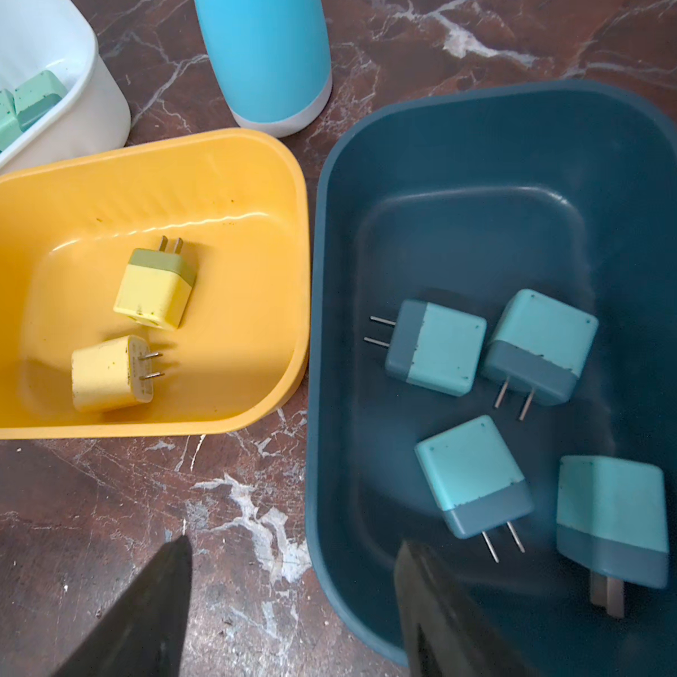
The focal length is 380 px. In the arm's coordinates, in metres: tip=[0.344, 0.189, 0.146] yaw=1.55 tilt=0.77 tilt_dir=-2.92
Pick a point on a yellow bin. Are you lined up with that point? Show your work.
Yellow bin: pixel (46, 233)
Where the gripper would land if lowered vertically: (340, 507)
Error right in the picture ≈ -0.224 m
Error up in the picture ≈ 0.178 m
Picture right, in the arm's axes = (cos(yaw), sin(yaw)) = (cos(1.55), sin(1.55)) = (0.021, 1.000)
Picture up, in the arm's axes = (-sin(yaw), cos(yaw)) = (-1.000, 0.021)
Move = error right × picture right + error up × picture up = -0.224 × (0.021, 1.000) + 0.178 × (-1.000, 0.021) = (-0.183, -0.220) m
Target = tip + move = (0.344, 0.189) + (-0.183, -0.220) = (0.161, -0.031) m
Length of the move = √((-0.183)² + (-0.220)²) = 0.286 m
Lined up (within 0.02 m)? 0.286 ≥ 0.02, so no
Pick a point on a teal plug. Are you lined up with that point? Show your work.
Teal plug: pixel (434, 348)
Where the gripper would land if lowered vertically: (340, 507)
Error right in the picture ≈ 0.052 m
Error up in the picture ≈ 0.075 m
Picture right, in the arm's axes = (cos(yaw), sin(yaw)) = (cos(1.55), sin(1.55)) = (0.021, 1.000)
Picture up, in the arm's axes = (-sin(yaw), cos(yaw)) = (-1.000, 0.021)
Move = error right × picture right + error up × picture up = 0.052 × (0.021, 1.000) + 0.075 × (-1.000, 0.021) = (-0.074, 0.054) m
Target = tip + move = (0.344, 0.189) + (-0.074, 0.054) = (0.270, 0.243) m
Length of the move = √((-0.074)² + 0.054²) = 0.092 m
Lined up (within 0.02 m)? 0.092 ≥ 0.02, so no
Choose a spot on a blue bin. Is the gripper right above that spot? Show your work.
Blue bin: pixel (486, 193)
Where the gripper would land if lowered vertically: (340, 507)
Error right in the picture ≈ 0.095 m
Error up in the picture ≈ 0.174 m
Picture right, in the arm's axes = (cos(yaw), sin(yaw)) = (cos(1.55), sin(1.55)) = (0.021, 1.000)
Picture up, in the arm's axes = (-sin(yaw), cos(yaw)) = (-1.000, 0.021)
Move = error right × picture right + error up × picture up = 0.095 × (0.021, 1.000) + 0.174 × (-1.000, 0.021) = (-0.172, 0.099) m
Target = tip + move = (0.344, 0.189) + (-0.172, 0.099) = (0.172, 0.288) m
Length of the move = √((-0.172)² + 0.099²) = 0.198 m
Lined up (within 0.02 m)? 0.198 ≥ 0.02, so no
